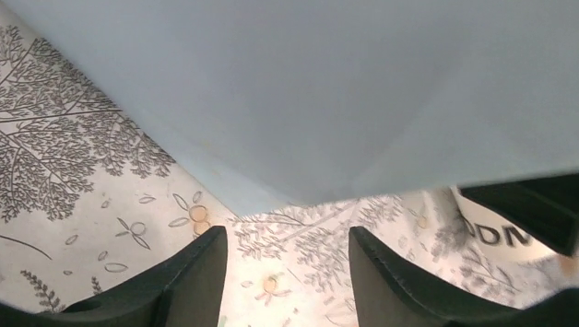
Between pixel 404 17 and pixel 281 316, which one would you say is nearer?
pixel 404 17

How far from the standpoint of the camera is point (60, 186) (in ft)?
0.603

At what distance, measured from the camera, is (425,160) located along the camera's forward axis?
9.0cm

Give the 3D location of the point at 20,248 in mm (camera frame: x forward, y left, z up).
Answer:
(173, 118, -37)

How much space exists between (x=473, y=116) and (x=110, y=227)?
174 millimetres

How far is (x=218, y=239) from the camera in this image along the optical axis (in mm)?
129

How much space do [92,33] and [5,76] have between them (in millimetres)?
75

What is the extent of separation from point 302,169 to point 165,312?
66 mm

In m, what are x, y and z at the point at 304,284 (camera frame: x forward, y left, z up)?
(0.237, -0.009, -0.073)

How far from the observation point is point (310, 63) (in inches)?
3.26

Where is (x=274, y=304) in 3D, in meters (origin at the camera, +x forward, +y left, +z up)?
(0.226, 0.009, -0.082)

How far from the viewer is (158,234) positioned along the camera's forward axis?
202mm

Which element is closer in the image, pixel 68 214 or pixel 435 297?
pixel 435 297

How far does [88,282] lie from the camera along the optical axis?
0.599ft

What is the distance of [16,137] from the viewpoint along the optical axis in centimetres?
17.9

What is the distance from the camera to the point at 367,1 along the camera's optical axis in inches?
2.51

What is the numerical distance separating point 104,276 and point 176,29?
13.5 cm

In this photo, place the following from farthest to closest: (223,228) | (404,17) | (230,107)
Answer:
1. (223,228)
2. (230,107)
3. (404,17)

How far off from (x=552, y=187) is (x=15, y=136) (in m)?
0.271

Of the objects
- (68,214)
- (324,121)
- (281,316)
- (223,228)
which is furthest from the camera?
(281,316)

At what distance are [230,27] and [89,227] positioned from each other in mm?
142

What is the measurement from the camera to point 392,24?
6.5 centimetres
